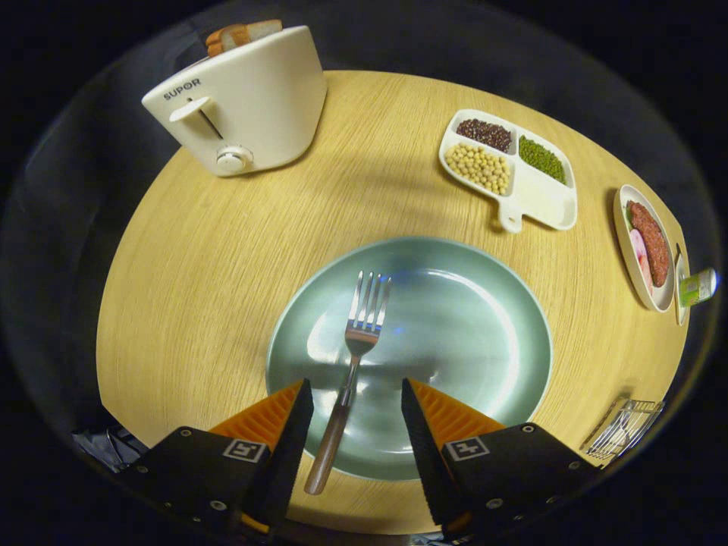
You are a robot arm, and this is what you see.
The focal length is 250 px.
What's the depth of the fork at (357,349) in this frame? Approx. 0.175 meters
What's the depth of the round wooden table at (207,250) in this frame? Approx. 0.225 meters
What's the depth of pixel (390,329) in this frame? Approx. 0.180 meters
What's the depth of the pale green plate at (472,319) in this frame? Approx. 0.176 meters
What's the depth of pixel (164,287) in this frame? Approx. 0.220 meters
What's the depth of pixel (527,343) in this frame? Approx. 0.158 meters
